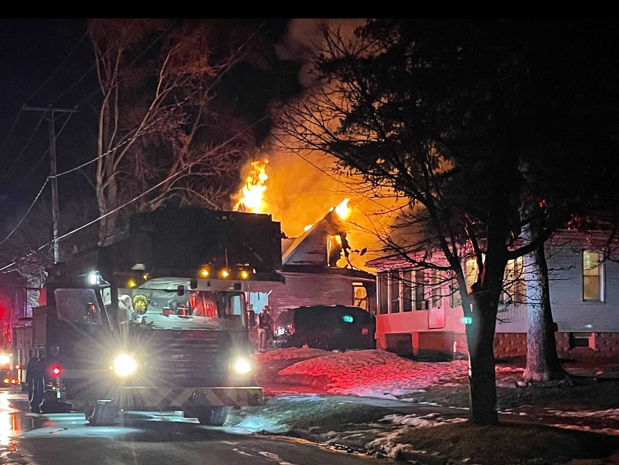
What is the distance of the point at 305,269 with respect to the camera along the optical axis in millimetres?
40815

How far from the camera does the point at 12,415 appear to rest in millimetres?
17830

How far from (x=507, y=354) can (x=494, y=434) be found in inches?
607

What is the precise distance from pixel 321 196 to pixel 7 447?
3047cm

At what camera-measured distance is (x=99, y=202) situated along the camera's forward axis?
33.2 meters

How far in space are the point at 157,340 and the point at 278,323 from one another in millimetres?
18949

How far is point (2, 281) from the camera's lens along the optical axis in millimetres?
58715

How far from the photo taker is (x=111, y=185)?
33.6m

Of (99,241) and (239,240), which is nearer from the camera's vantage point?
(239,240)

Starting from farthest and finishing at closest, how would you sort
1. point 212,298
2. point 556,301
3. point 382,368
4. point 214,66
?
point 214,66
point 556,301
point 382,368
point 212,298

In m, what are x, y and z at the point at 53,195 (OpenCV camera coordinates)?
(-8.90, -1.30, 31.24)

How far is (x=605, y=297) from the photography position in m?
27.1

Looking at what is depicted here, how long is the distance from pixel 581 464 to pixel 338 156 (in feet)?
16.7

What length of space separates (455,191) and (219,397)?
16.3 feet

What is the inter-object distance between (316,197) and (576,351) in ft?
61.8

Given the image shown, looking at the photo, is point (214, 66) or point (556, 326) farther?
point (214, 66)

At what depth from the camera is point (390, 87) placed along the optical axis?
531 inches

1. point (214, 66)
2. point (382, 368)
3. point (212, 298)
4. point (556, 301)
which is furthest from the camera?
point (214, 66)

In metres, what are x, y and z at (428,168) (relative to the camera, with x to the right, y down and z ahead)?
(1.66, -0.89, 12.74)

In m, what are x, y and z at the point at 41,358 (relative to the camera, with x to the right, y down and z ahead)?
(-5.21, 2.44, 17.42)

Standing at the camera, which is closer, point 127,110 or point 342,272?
point 127,110

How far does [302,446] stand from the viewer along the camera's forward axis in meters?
13.4

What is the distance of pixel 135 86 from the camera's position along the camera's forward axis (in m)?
32.5
